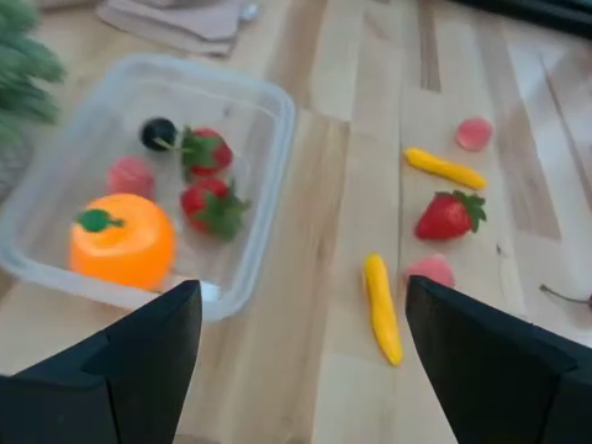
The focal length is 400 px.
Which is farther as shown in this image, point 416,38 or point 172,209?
point 416,38

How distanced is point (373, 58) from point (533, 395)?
0.407 m

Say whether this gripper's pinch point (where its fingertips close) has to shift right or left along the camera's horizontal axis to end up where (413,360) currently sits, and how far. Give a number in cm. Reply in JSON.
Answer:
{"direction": "right", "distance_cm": 6.7}

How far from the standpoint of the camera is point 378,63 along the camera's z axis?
41.5 centimetres

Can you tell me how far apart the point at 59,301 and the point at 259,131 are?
19.0 centimetres

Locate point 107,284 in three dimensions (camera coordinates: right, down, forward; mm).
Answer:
(-88, 29, 181)

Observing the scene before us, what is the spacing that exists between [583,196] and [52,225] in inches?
16.42

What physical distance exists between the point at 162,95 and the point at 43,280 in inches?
7.79

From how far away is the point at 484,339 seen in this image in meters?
0.076

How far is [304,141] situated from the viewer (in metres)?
0.326

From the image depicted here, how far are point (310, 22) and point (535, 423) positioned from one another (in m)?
0.446

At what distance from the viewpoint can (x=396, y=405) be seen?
8.66 inches

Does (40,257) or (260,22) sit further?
(260,22)

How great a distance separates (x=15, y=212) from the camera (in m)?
0.183

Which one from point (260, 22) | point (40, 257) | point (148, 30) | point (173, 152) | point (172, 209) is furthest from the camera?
point (260, 22)

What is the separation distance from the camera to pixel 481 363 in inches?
3.03

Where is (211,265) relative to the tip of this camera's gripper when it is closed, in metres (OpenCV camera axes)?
(-0.053, 0.007, 0.131)

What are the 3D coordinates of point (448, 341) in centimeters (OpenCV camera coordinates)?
(3.2, 2.5, 8.7)

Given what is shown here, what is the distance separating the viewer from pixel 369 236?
0.932 ft

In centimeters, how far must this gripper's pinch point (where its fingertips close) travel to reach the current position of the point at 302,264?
14.9

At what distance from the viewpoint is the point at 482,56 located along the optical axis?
1.547 ft

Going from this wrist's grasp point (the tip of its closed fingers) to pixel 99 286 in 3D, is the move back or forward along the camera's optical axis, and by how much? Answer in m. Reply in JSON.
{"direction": "forward", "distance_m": 0.069}

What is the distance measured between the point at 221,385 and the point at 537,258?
0.247 m

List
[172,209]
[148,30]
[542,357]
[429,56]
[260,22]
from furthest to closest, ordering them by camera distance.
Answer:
1. [429,56]
2. [260,22]
3. [148,30]
4. [172,209]
5. [542,357]

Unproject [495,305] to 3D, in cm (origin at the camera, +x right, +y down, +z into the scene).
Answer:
(13.1, 5.5, 27.4)

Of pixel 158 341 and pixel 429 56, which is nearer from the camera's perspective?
pixel 158 341

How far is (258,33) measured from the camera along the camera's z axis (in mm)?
402
